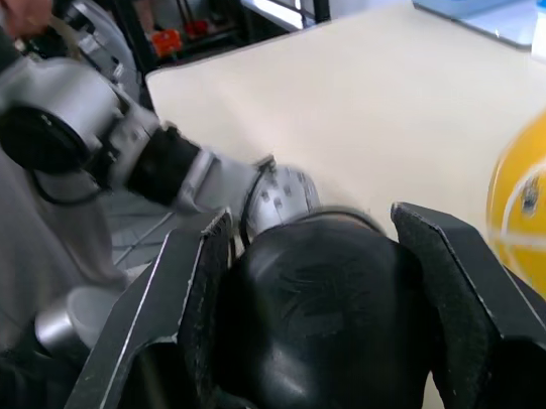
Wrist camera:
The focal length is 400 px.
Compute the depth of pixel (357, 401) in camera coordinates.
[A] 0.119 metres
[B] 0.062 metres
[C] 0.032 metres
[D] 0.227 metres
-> B
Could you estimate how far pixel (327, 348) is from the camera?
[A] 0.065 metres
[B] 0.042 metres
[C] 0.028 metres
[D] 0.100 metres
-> A
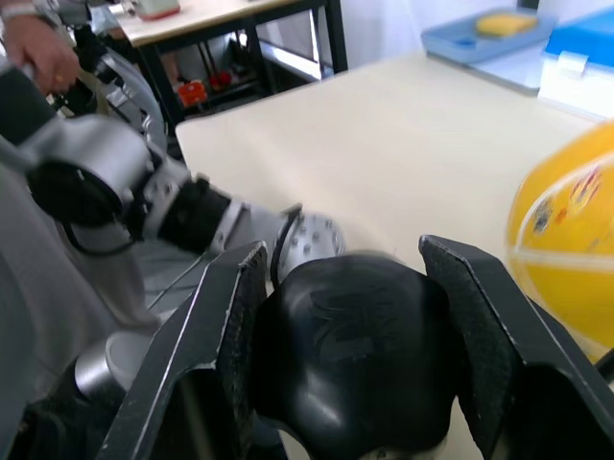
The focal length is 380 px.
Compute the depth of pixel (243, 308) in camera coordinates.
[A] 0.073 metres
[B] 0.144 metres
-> A
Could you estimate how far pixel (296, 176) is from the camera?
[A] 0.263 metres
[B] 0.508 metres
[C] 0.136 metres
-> B
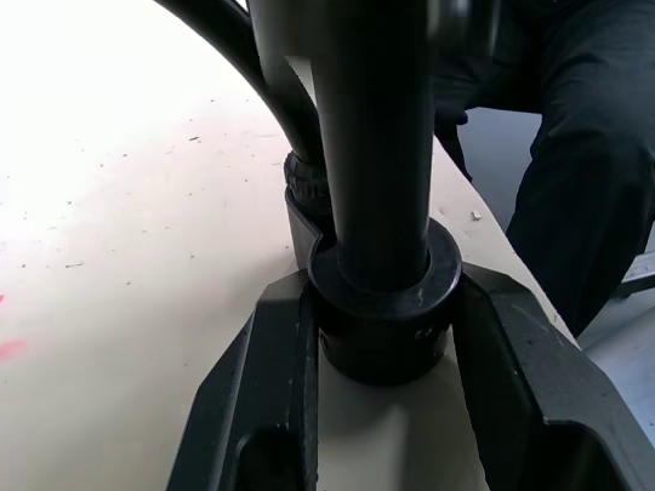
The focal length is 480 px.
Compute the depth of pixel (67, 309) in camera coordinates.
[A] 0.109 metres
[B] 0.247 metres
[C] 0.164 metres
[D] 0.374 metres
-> A
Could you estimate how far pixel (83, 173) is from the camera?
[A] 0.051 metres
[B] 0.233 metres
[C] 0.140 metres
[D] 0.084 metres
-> C
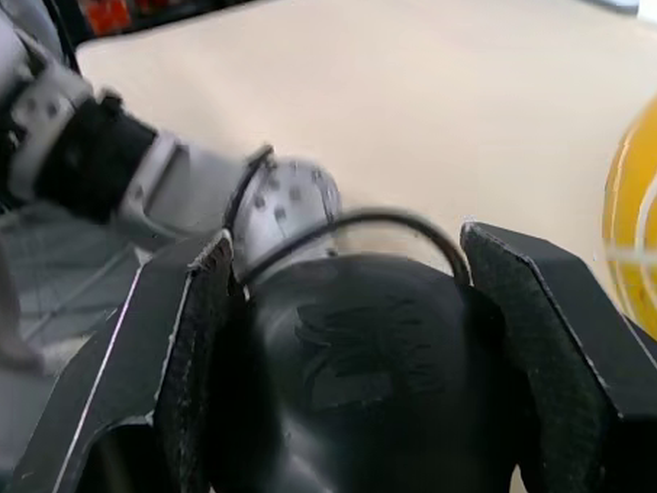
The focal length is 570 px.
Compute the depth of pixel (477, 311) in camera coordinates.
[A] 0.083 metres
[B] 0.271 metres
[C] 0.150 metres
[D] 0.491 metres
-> A
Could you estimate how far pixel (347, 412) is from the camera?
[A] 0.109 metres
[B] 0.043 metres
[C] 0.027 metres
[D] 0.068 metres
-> D
